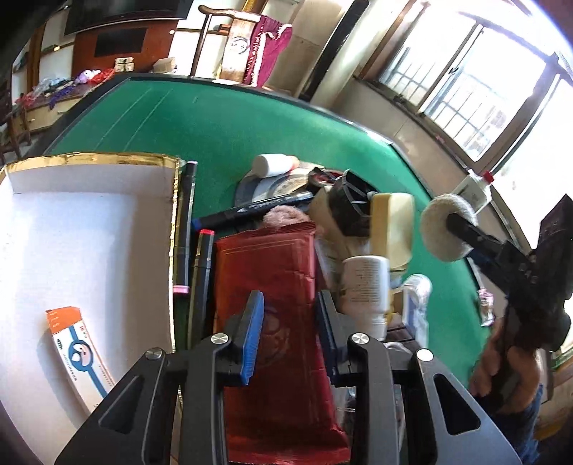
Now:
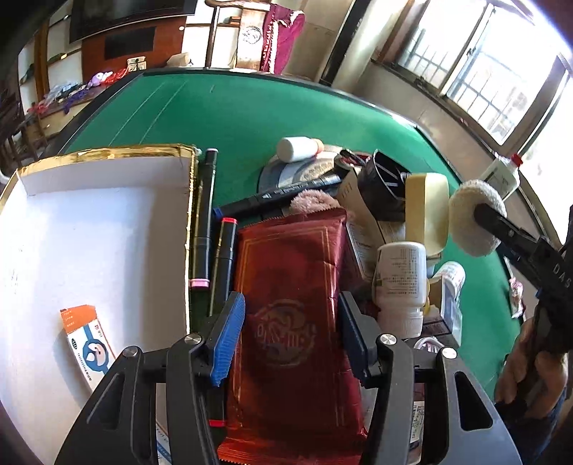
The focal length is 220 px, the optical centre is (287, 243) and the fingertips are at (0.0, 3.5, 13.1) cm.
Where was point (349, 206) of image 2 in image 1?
[319, 221]
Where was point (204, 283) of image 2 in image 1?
[184, 289]
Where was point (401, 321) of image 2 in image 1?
[365, 327]
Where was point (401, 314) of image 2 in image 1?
[364, 320]
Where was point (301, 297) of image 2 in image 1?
[274, 304]
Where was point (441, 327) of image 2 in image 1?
[404, 333]
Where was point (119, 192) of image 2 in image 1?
[103, 197]
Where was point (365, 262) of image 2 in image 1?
[332, 273]
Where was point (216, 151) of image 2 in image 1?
[195, 163]
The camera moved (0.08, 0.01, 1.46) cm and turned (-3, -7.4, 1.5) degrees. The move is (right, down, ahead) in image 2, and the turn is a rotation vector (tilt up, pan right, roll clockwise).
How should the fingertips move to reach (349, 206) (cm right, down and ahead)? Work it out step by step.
Match in image 1: (319, 221)
Lens distortion: small
With the camera's turn undone = (319, 221) rotated by (3, 7.4, -1.5) degrees = (348, 207)
Shift in x = 348 − 349 = -1 px, too small to triangulate
Estimated depth ≈ 18.6 cm
Right of the camera ≈ 5.4 cm
Down from the camera ≈ -3.2 cm
From the fingertips = (right, down, depth) − fingertips = (5.4, -3.2, 18.6) − (0.0, 3.5, 13.1) = (5.4, -6.7, 5.5) cm
If I closed now, would that point be between the fingertips? no
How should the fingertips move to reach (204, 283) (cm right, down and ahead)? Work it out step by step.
Match in image 1: (184, 289)
Lens distortion: too large to triangulate
Estimated depth ≈ 14.4 cm
Right of the camera ≈ -5.8 cm
Down from the camera ≈ 2.8 cm
From the fingertips = (right, down, depth) − fingertips = (-5.8, 2.8, 14.4) − (0.0, 3.5, 13.1) = (-5.8, -0.7, 1.3) cm
If I closed now, would that point be between the fingertips? no
